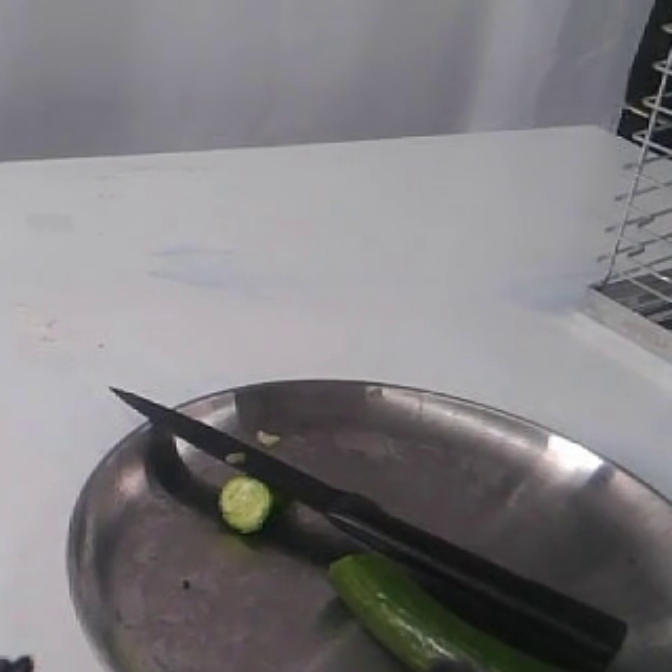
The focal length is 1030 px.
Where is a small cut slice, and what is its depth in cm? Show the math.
Location: (246, 505)
Opposite edges: (230, 529), (258, 482)
Span in the image = sqrt((258 - 230)^2 + (529 - 482)^2) = 55 px
True span: about 2.1 cm
Distance from the camera = focal length * true span / span in the image = 1030 * 2.1 / 55 = 39.3 cm
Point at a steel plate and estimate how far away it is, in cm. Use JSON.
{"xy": [173, 610], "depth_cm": 35.2}
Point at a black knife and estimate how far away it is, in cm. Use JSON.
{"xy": [423, 557], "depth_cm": 37.2}
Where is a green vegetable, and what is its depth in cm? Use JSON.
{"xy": [467, 649], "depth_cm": 32.3}
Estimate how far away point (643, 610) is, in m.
0.374
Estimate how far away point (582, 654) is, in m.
0.346
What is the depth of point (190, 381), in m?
0.502
